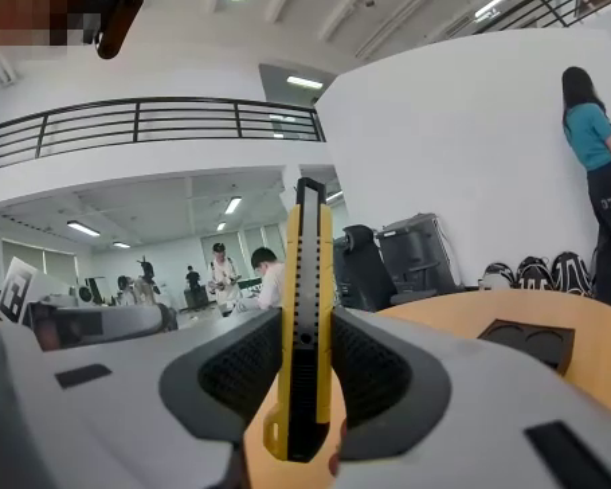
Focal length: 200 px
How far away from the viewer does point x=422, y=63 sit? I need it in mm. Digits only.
1734
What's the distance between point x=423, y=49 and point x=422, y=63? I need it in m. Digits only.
0.22
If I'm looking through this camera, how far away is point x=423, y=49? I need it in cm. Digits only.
164
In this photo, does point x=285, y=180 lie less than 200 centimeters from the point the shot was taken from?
no
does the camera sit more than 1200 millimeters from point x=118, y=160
yes
